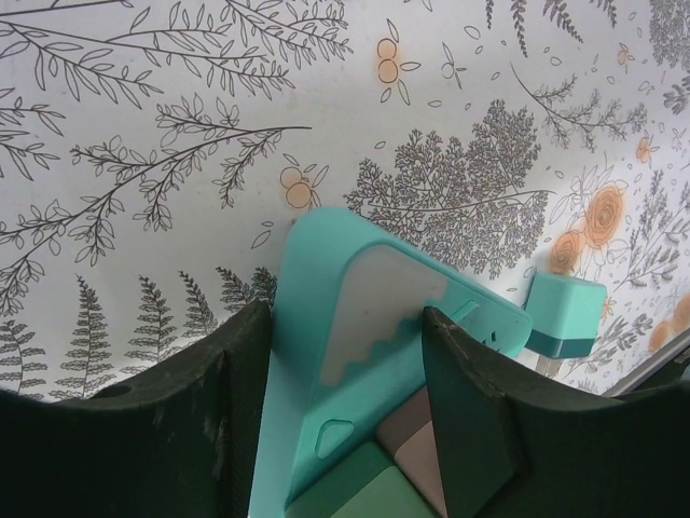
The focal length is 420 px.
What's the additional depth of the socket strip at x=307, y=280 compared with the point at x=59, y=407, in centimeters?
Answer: 8.5
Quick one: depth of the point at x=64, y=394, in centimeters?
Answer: 13.8
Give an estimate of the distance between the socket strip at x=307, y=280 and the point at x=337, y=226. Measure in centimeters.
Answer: 1.9
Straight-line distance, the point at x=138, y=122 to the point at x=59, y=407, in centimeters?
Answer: 10.9
